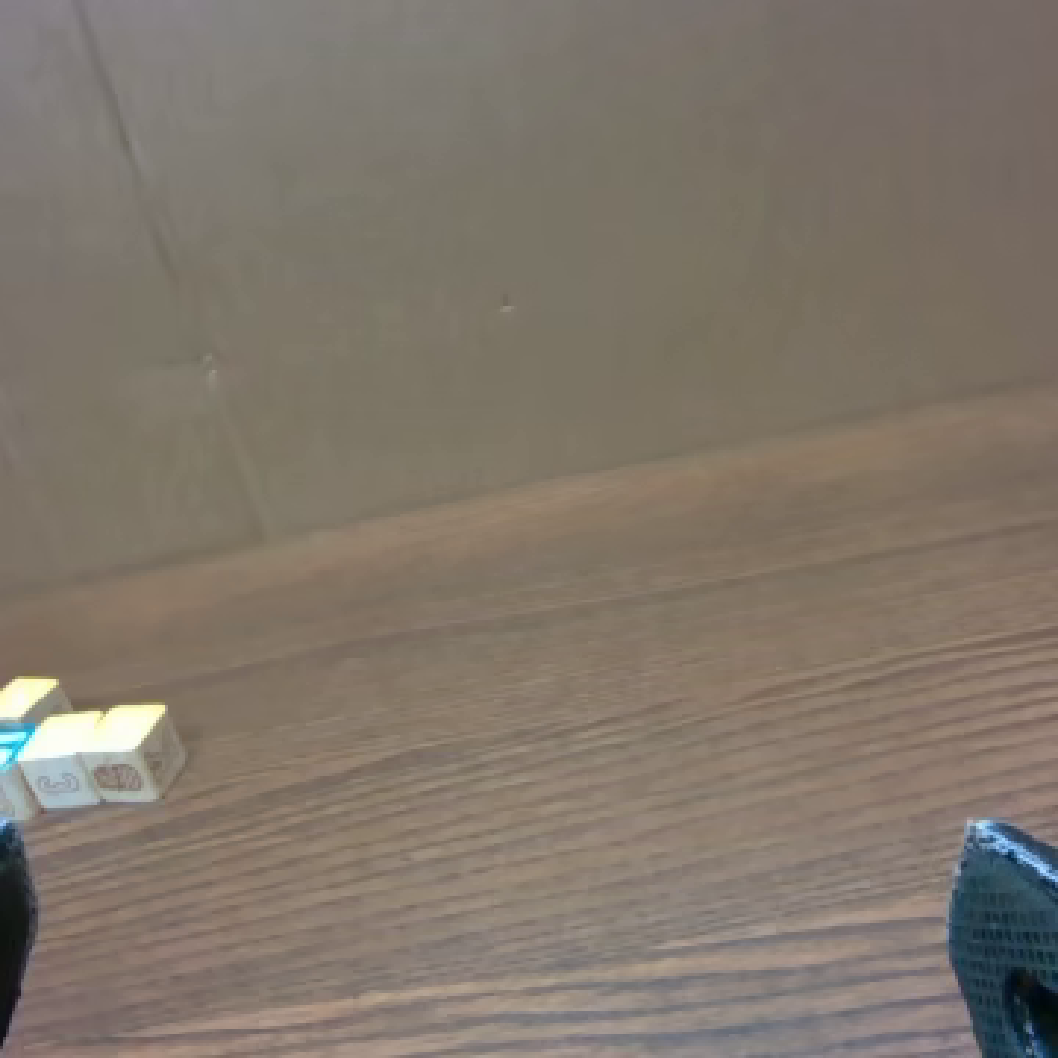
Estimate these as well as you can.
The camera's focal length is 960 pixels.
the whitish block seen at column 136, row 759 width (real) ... 4.2 cm
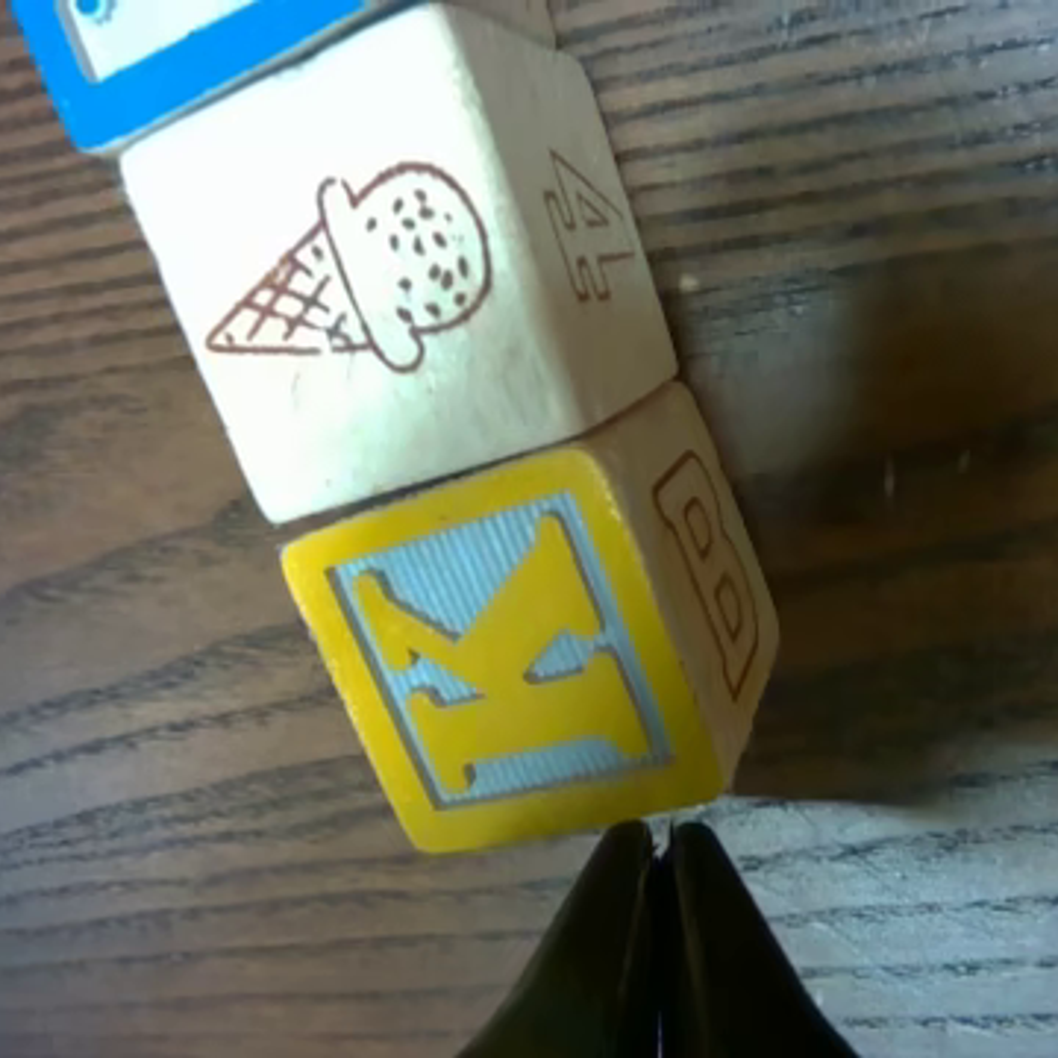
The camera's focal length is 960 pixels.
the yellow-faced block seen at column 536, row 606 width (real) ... 4.1 cm
